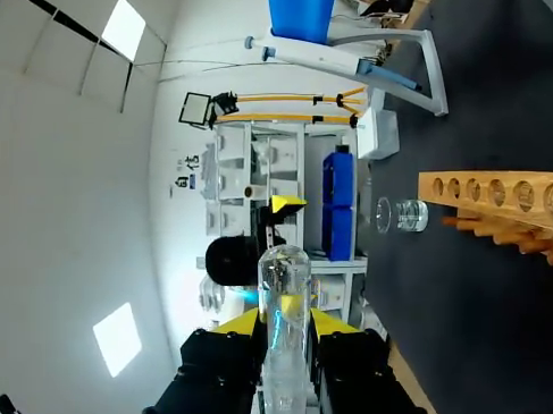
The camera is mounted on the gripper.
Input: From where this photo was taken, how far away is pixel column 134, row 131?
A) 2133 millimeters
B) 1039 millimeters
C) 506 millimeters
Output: A
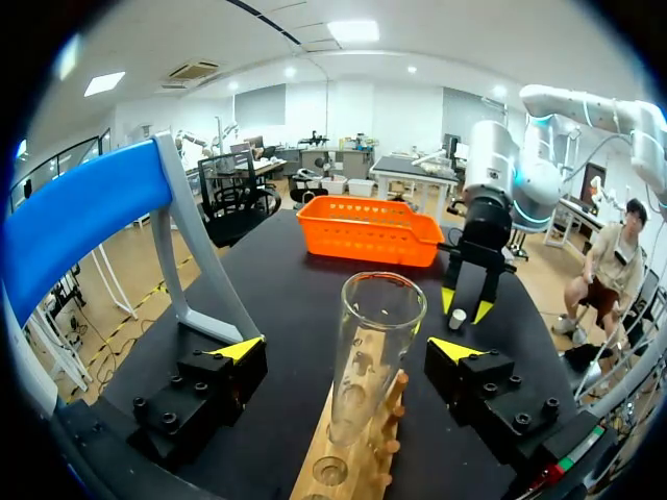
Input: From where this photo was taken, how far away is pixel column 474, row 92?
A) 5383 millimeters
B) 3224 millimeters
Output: B
